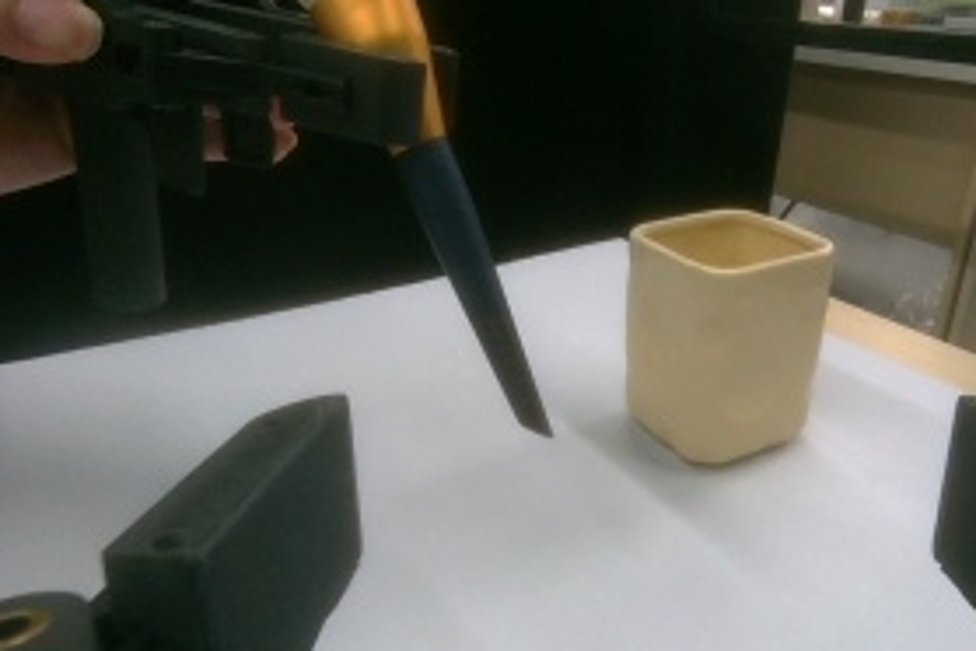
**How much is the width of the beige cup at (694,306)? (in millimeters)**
95 millimeters or so.

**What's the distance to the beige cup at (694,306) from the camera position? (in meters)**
Looks like 0.349 meters.

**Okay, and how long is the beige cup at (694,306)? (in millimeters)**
About 138 millimeters.

